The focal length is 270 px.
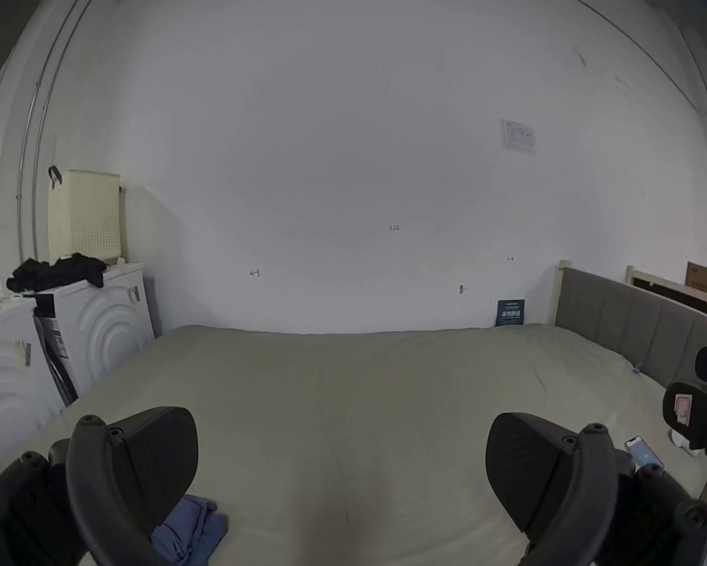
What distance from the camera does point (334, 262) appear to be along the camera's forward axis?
3.829ft

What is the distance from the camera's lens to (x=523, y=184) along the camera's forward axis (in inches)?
43.24

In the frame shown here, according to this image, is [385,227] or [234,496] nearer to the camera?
[234,496]

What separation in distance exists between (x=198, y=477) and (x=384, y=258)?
1036 mm

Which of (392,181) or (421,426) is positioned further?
(392,181)

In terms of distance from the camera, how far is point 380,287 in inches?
46.94

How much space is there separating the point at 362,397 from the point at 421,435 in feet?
0.677

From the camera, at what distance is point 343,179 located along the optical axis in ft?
3.589

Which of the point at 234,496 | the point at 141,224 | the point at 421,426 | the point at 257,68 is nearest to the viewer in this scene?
the point at 234,496

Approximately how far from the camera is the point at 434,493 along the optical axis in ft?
1.227

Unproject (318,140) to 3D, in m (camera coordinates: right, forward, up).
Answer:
(-0.151, 1.053, 0.626)

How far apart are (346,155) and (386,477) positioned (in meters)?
1.138

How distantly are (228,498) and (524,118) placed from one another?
5.946ft

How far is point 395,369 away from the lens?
2.747 ft

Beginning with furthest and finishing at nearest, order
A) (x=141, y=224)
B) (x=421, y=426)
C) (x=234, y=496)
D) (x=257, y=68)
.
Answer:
(x=141, y=224), (x=257, y=68), (x=421, y=426), (x=234, y=496)

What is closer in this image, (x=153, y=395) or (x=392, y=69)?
(x=153, y=395)

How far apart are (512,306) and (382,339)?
736 millimetres

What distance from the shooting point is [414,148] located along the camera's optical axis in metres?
1.067

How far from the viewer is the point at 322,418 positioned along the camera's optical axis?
598mm

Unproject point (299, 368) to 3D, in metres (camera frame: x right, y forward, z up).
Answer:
(-0.181, 0.840, -0.286)

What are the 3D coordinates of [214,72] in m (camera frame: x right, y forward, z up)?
(-0.693, 0.941, 1.080)

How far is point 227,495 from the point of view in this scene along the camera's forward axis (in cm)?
34.7

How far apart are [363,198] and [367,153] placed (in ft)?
0.667
